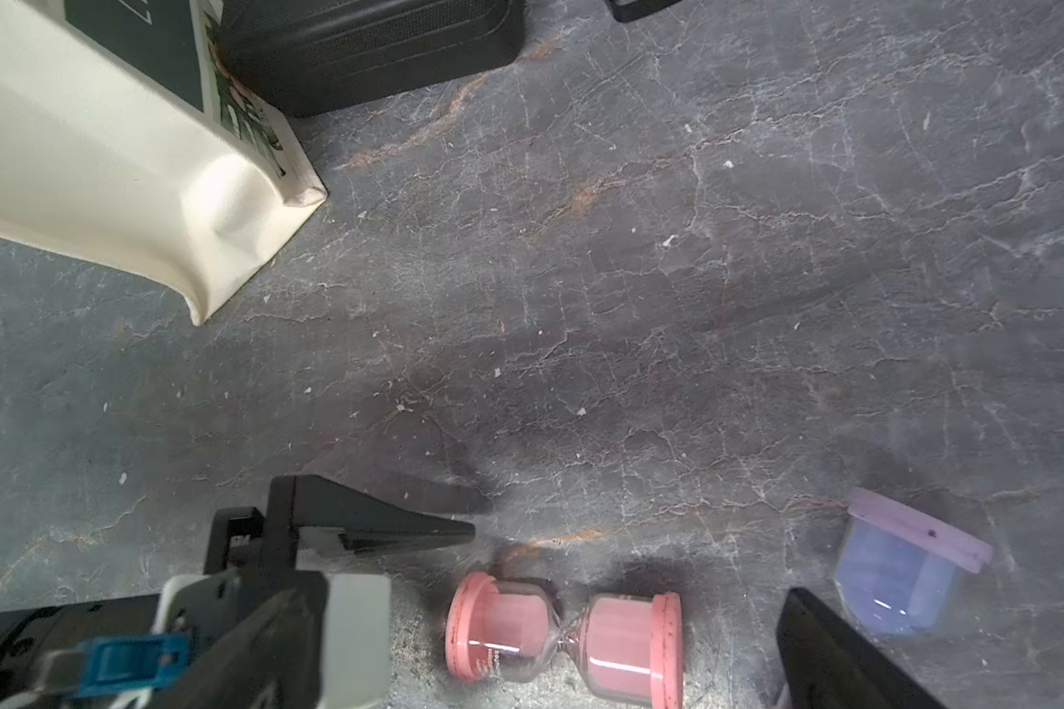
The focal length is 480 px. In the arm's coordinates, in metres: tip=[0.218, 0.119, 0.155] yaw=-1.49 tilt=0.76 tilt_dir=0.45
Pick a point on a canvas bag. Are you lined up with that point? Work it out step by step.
Canvas bag: at (54, 124)
Where the gripper would land if lowered vertically: (647, 543)
Offset right in the picture ≈ -0.268 m
Offset up in the picture ≈ 0.183 m
Picture right, in the arm's axes = (cos(yaw), sin(yaw)) = (cos(-1.49), sin(-1.49)) = (0.081, -0.997)
Picture up, in the arm's axes = (-sin(yaw), cos(yaw)) = (0.997, 0.081)
Move = offset right × picture right + offset up × picture up = -0.268 × (0.081, -0.997) + 0.183 × (0.997, 0.081) = (0.161, 0.282) m
New position = tip + move = (0.218, 0.119) + (0.161, 0.282) = (0.379, 0.401) m
Distance to move = √(0.161² + 0.282²) = 0.325 m
Lined up (within 0.02 m)? 0.325 ≥ 0.02, so no
